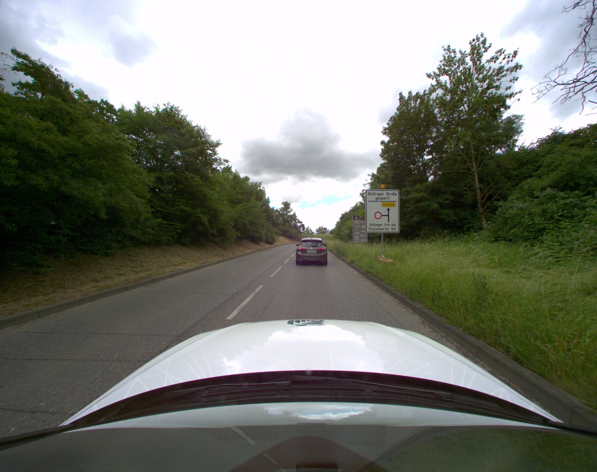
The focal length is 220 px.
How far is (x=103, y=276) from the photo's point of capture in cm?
745

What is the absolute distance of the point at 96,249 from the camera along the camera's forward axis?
8417 millimetres

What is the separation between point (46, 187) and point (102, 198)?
0.92 metres

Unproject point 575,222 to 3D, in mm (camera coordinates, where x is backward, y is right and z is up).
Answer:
(-8560, 10432, 442)

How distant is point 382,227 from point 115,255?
37.7 ft

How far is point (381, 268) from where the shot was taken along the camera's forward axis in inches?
295

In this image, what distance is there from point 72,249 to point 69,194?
3123 mm

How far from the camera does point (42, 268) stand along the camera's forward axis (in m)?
6.34

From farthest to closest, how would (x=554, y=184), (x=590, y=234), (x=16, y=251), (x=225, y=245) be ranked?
(x=225, y=245), (x=554, y=184), (x=590, y=234), (x=16, y=251)

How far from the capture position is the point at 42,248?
645 cm

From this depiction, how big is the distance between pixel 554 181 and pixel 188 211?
19.2 meters

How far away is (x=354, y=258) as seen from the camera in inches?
473

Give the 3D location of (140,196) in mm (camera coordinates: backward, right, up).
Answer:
(-9818, -7148, 1660)

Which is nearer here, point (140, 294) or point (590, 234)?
point (140, 294)

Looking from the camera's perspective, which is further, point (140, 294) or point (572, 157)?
point (572, 157)

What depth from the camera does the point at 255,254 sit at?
19.7 metres

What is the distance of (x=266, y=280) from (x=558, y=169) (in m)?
13.6

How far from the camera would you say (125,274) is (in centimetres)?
812

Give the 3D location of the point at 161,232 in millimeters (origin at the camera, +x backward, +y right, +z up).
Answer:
(-12135, -7687, 117)

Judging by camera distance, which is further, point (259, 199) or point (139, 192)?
point (259, 199)

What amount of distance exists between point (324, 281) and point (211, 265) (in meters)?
6.73

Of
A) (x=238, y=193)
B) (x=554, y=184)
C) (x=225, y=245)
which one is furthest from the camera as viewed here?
(x=238, y=193)

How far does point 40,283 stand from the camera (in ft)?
19.5
